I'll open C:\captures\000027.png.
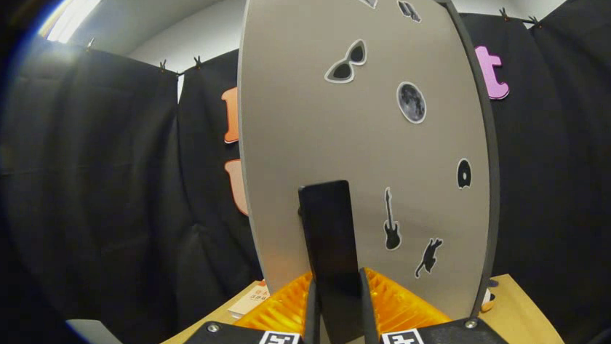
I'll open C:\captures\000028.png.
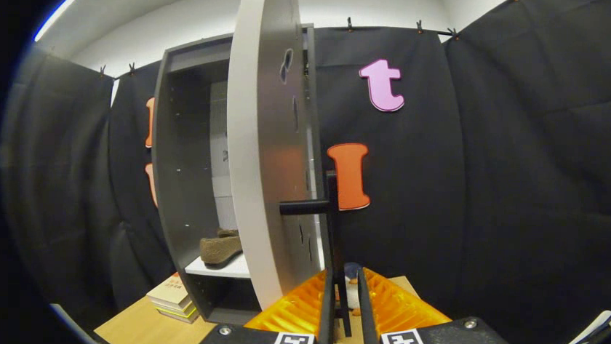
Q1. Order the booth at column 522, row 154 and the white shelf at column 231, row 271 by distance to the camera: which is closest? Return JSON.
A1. {"result": "white shelf"}

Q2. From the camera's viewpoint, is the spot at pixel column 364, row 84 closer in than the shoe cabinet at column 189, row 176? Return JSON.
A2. {"result": false}

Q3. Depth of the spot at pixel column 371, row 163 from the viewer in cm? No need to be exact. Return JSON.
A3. {"result_cm": 96}

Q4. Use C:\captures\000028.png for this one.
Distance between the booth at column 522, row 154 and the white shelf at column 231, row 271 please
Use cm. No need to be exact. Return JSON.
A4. {"result_cm": 100}

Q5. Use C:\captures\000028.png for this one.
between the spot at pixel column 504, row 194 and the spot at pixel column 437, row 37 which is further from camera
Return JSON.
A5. {"result": "spot at pixel column 437, row 37"}

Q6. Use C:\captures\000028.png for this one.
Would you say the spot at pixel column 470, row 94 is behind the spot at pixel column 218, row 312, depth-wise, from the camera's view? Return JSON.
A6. {"result": true}

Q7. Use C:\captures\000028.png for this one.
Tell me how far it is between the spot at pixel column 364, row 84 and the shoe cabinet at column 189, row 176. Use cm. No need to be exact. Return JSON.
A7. {"result_cm": 81}

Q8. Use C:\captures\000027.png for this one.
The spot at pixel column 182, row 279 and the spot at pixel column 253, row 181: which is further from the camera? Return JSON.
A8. {"result": "spot at pixel column 182, row 279"}

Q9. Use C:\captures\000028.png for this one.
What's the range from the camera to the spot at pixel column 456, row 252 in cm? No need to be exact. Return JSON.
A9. {"result_cm": 87}

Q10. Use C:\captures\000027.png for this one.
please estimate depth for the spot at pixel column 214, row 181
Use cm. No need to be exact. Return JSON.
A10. {"result_cm": 106}

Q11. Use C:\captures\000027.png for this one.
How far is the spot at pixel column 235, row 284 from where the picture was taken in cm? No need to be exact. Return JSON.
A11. {"result_cm": 107}

